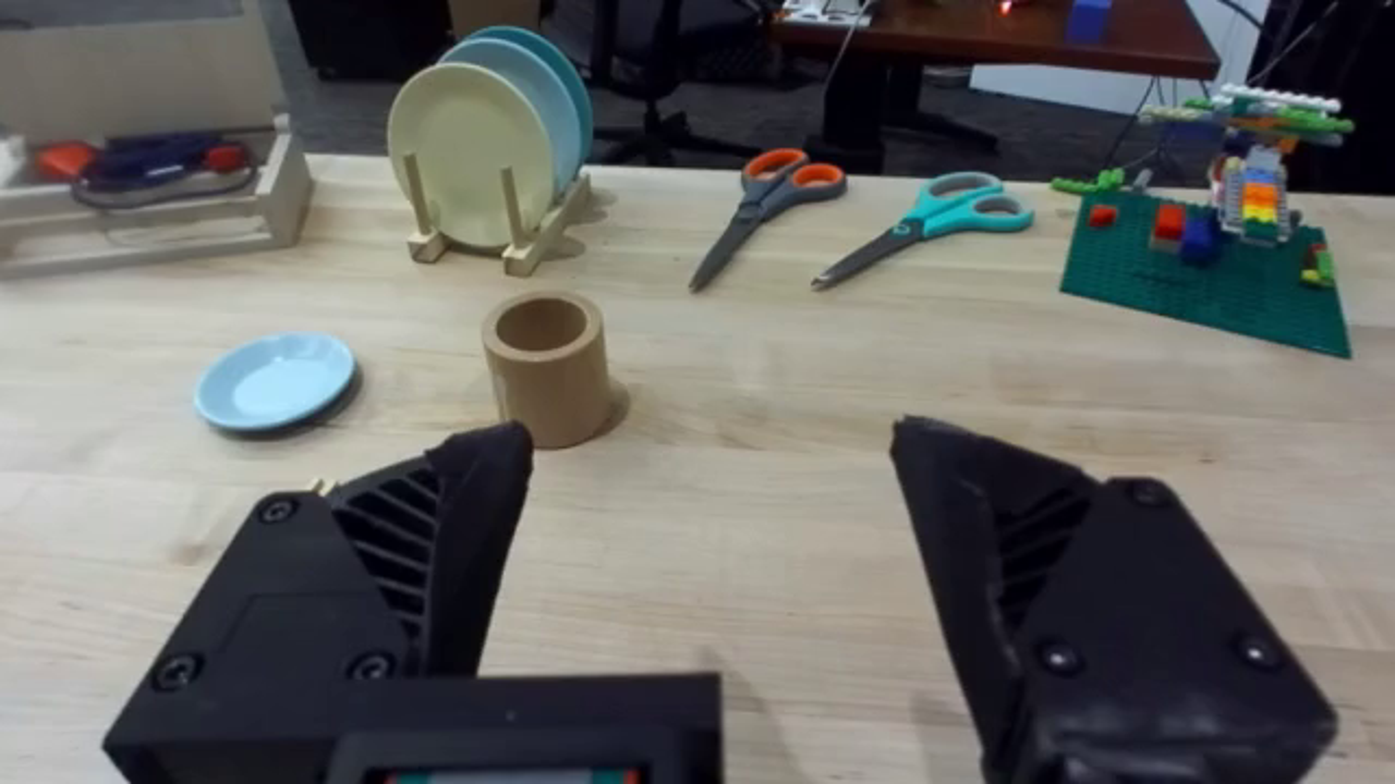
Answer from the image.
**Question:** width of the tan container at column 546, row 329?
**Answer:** Maybe 55 mm.

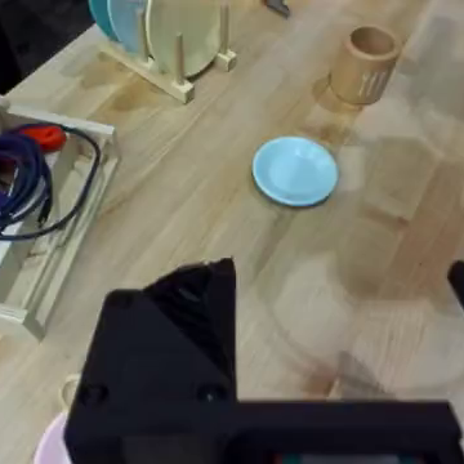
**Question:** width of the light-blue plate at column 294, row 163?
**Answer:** Maybe 78 mm.

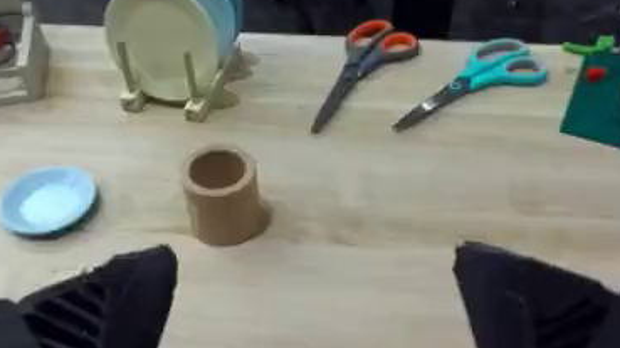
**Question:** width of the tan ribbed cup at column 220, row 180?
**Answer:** Maybe 54 mm.

